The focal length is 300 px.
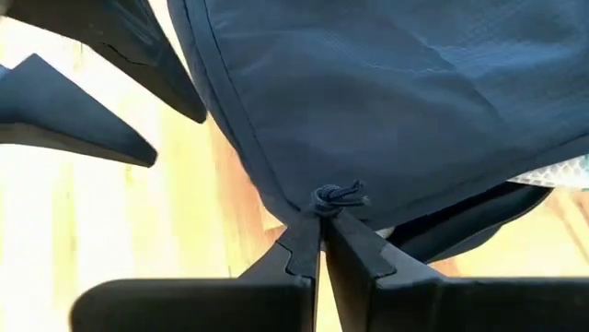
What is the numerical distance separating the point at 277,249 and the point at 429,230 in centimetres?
11.3

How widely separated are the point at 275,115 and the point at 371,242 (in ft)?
0.381

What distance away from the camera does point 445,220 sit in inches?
6.13

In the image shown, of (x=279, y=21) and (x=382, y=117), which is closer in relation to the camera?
(x=382, y=117)

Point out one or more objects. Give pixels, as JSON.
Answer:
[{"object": "small knotted zipper-pull cord", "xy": [336, 195]}]

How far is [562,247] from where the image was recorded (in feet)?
0.641

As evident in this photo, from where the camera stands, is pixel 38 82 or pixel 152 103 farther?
pixel 152 103

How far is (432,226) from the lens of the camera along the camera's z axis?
155 millimetres

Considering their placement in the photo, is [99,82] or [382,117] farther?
[99,82]

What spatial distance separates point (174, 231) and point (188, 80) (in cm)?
17.1

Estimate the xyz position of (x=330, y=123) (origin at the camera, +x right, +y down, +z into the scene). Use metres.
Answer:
(0.020, -0.026, 0.171)

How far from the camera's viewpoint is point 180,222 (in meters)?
0.267

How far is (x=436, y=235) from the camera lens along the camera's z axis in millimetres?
154

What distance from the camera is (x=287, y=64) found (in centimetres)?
18.8

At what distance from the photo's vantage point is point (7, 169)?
1.095 feet

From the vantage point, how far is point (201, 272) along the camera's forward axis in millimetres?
252

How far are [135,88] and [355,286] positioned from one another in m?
0.327

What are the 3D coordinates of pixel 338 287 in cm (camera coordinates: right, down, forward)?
(1.2, 3.4, 8.5)
